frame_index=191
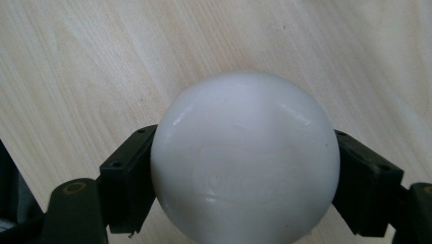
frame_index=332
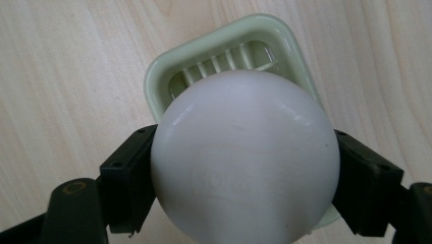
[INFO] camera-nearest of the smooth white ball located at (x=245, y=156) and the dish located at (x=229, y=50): The smooth white ball.
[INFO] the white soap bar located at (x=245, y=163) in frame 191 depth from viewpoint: 2.6 inches.
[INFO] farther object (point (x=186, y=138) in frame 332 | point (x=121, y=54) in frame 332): Point (x=121, y=54) in frame 332.
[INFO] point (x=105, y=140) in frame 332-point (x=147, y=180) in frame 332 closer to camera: Point (x=147, y=180) in frame 332.
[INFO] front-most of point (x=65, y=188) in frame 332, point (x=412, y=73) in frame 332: Point (x=65, y=188) in frame 332.
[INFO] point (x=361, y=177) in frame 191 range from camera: 2.7 inches.
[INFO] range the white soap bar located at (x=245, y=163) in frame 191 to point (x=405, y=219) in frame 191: 1.8 inches.
